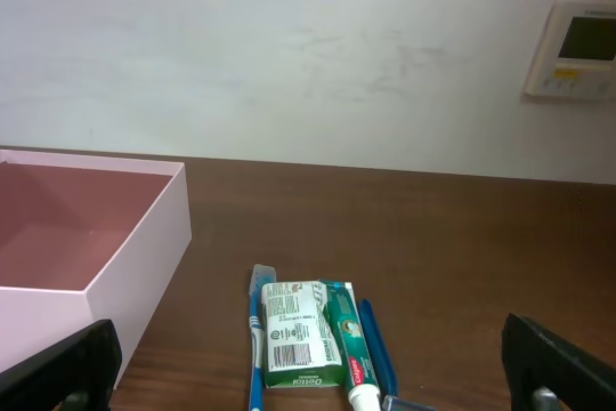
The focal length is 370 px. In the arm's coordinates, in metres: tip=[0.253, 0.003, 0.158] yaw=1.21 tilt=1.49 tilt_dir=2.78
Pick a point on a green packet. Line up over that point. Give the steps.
Green packet: pixel (302, 359)
Spot straight below the gripper: below the image
Gap right in the image ~ 0.011 m
Gap up in the image ~ 0.105 m
Image right, in the arm's axes = (cos(yaw), sin(yaw)) = (cos(1.21), sin(1.21)) = (0.353, 0.936)
Image up, in the arm's axes = (-sin(yaw), cos(yaw)) = (-0.936, 0.353)
Move = gap right * image right + gap up * image up = 0.011 * (0.353, 0.936) + 0.105 * (-0.936, 0.353) = (-0.094, 0.047) m
Target = tip + move = (0.253, 0.003) + (-0.094, 0.047) = (0.159, 0.050) m
Distance to move = sqrt((-0.094)**2 + 0.047**2) = 0.105 m
Already lined up (within 0.02 m)? 0.105 >= 0.02, so no
